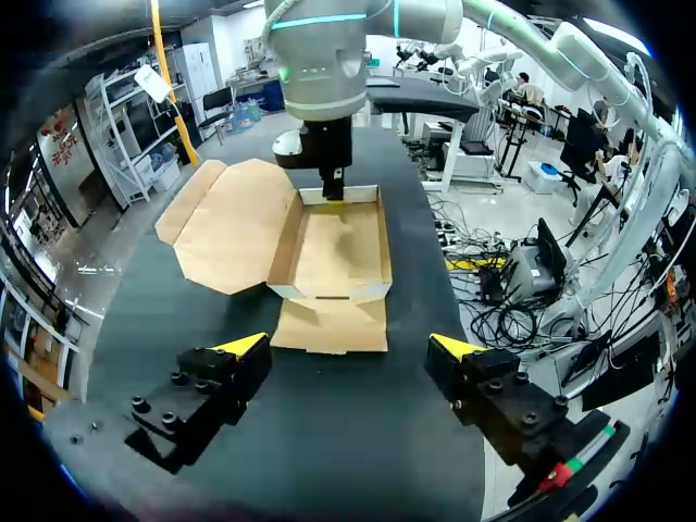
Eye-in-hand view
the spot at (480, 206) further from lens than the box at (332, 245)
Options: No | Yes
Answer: Yes
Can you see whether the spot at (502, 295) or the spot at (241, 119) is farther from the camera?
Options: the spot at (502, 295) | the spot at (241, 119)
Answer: the spot at (241, 119)
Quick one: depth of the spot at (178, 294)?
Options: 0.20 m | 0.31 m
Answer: 0.31 m
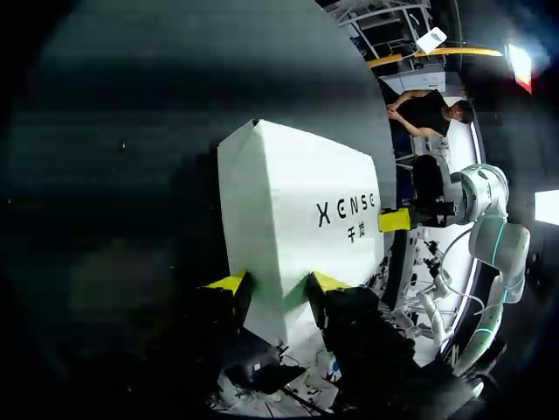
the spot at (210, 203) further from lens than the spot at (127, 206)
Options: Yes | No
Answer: Yes
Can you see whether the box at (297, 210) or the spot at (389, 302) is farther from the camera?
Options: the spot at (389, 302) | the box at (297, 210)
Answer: the spot at (389, 302)
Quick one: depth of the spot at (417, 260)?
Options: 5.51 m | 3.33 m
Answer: 3.33 m
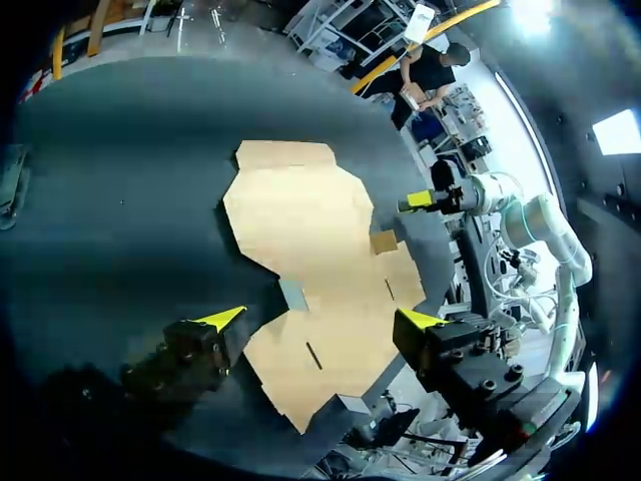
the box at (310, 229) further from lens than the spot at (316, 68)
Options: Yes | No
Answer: No
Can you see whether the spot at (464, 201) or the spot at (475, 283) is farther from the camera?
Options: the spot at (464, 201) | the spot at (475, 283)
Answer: the spot at (475, 283)
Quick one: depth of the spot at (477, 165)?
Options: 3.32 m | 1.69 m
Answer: 3.32 m
